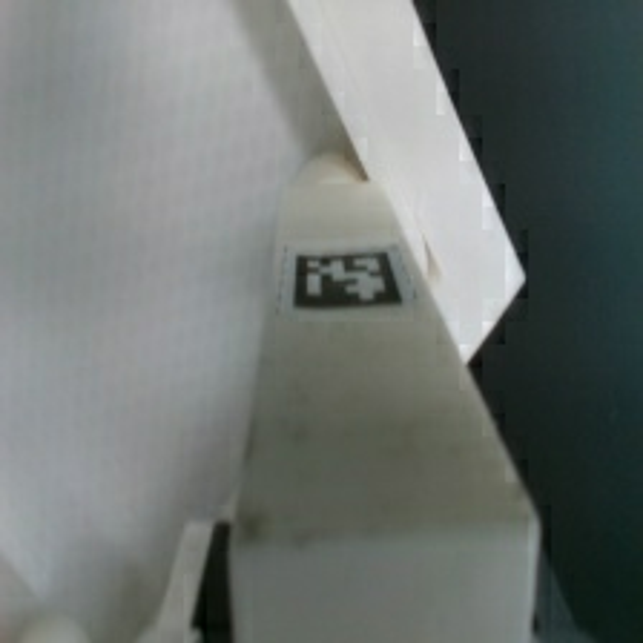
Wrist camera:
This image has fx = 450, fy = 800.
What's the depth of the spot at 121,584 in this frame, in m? About 0.198 metres.
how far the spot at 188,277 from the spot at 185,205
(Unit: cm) The distance is about 1.6 centimetres.
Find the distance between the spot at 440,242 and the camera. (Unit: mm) The depth is 149 millimetres.
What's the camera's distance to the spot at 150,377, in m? Roughly 0.180 metres.
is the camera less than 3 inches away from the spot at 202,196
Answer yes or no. No.
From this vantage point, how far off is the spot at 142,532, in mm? About 194 millimetres from the camera.
